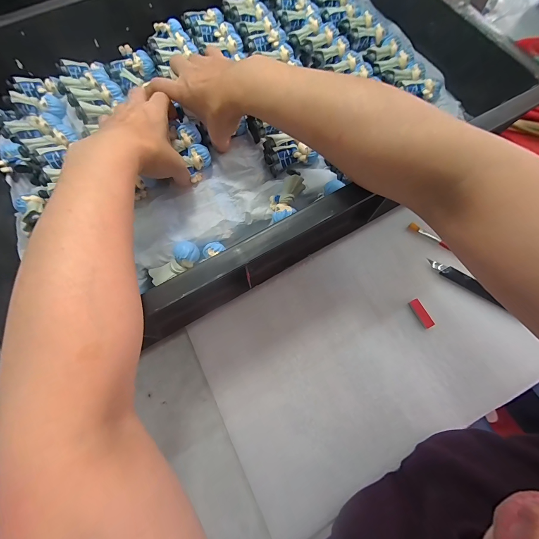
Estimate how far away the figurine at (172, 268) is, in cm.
28.0
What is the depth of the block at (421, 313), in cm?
33.3
